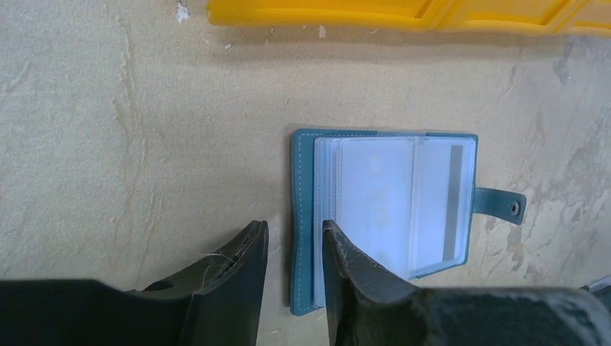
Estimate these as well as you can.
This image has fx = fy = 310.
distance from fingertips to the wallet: 0.067 m
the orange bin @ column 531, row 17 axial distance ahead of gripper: 0.128 m
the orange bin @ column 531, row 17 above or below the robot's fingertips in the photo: Above
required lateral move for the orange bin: Right
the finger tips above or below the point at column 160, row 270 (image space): Above
